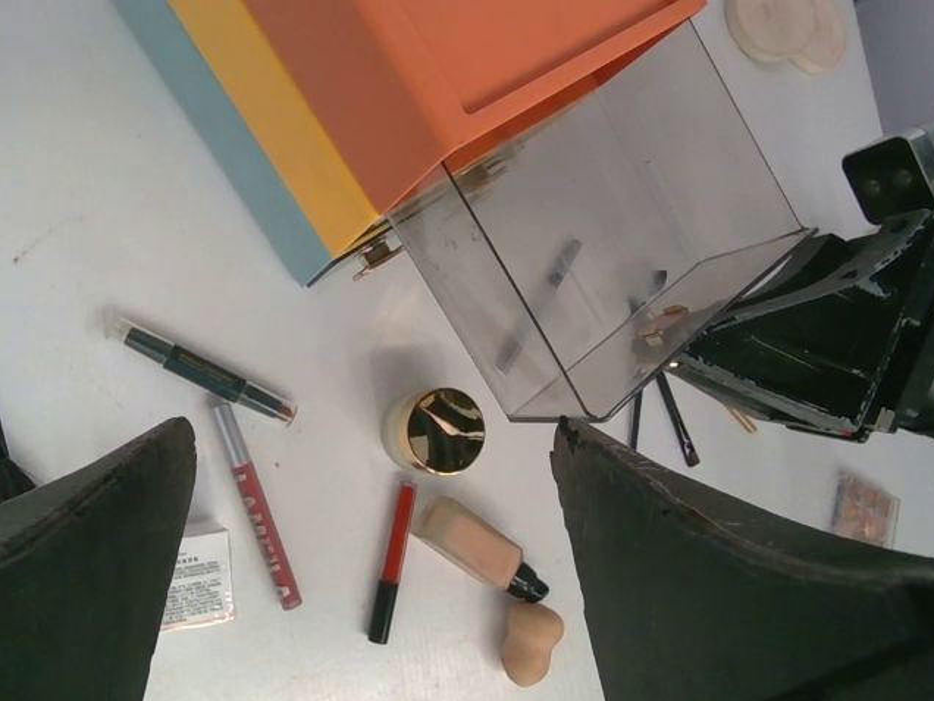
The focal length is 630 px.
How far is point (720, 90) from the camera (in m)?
0.30
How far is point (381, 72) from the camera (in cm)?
22.9
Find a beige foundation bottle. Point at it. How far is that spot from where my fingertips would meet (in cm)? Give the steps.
Where the fingertips would meet: pixel (372, 431), depth ≈ 14.9 cm
Beige foundation bottle: pixel (451, 529), depth ≈ 41.0 cm
Ahead = object depth - fingertip depth = 41.0 - 14.9 = 26.1 cm
Right of the fingertips ≈ 4.8 cm
Down from the fingertips ≈ 9.5 cm
Distance = √(ahead² + right² + down²) = √(26.1² + 4.8² + 9.5²) = 28.2 cm
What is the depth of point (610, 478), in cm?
11.2
